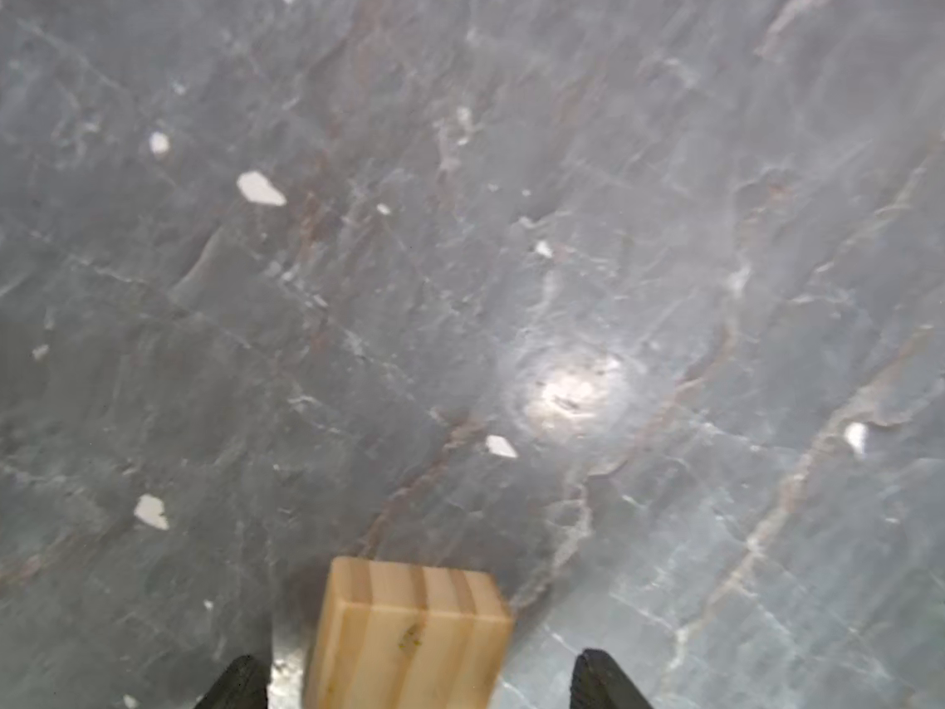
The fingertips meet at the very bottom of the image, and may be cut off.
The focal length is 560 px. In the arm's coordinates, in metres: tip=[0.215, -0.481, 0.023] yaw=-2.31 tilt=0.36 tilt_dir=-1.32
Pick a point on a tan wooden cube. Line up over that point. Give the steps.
Tan wooden cube: pixel (406, 671)
Where the gripper would land: (416, 696)
Error right in the image: about -0.002 m
Error up in the image: about 0.007 m
Image right, in the arm's axes = (cos(yaw), sin(yaw)) = (cos(-2.31), sin(-2.31)) = (-0.674, -0.739)
Image up, in the arm's axes = (-sin(yaw), cos(yaw)) = (0.739, -0.674)
Move = error right * image right + error up * image up = -0.002 * (-0.674, -0.739) + 0.007 * (0.739, -0.674) = (0.007, -0.003) m
Target = tip + move = (0.215, -0.481) + (0.007, -0.003) = (0.222, -0.484) m
Distance to move = sqrt(0.007^2 + (-0.003)^2) = 0.008 m
Lined up before moving (within 0.02 m)? 0.008 < 0.02, so yes
